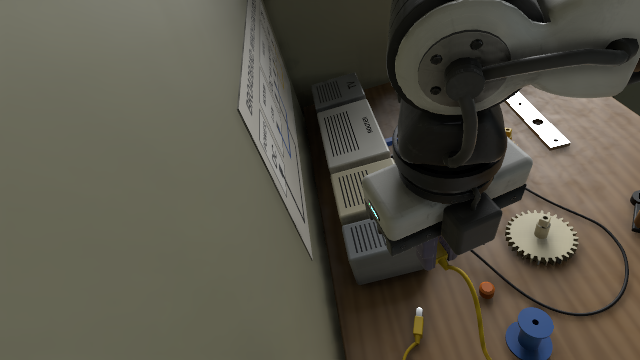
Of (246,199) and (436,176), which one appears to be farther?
(246,199)

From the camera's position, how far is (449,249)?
1.077 feet

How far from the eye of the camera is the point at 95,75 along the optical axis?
0.14m

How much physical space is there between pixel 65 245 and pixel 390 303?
498 mm

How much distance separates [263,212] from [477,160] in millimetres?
193

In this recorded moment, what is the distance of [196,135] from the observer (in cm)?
22.1

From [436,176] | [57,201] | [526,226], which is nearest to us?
[57,201]

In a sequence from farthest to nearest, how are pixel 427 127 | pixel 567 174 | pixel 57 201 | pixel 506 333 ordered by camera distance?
1. pixel 567 174
2. pixel 506 333
3. pixel 427 127
4. pixel 57 201

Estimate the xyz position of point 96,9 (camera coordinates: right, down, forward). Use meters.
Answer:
(-0.095, -0.073, 0.152)

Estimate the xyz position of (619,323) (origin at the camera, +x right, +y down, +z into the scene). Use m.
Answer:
(0.374, 0.179, 0.445)

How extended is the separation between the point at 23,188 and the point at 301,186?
0.50 m

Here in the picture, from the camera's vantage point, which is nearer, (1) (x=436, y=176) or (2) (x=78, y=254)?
(2) (x=78, y=254)

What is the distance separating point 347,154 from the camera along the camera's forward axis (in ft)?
2.26

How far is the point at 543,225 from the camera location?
518 mm

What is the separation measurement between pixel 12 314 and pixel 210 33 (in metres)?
0.28

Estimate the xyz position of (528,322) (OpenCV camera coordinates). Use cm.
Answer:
(24.4, 16.7, 41.7)

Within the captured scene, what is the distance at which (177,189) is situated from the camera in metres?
0.18

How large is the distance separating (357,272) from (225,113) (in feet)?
1.12

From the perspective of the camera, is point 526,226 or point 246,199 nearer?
point 246,199

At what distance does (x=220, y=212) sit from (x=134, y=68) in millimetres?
96

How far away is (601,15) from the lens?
132mm

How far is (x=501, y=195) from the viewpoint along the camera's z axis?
26.0cm

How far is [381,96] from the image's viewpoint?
933 mm
